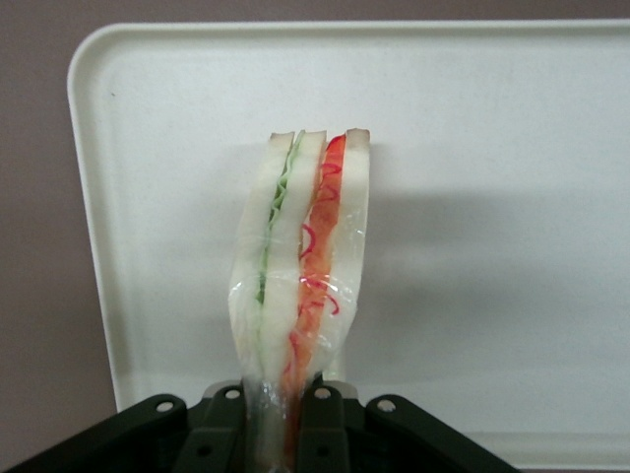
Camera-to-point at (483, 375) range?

24.6 centimetres from the camera.

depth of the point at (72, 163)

22.1 centimetres.

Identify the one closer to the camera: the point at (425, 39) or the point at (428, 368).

The point at (425, 39) is closer to the camera.

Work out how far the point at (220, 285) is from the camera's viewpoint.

That's 23.3 centimetres.

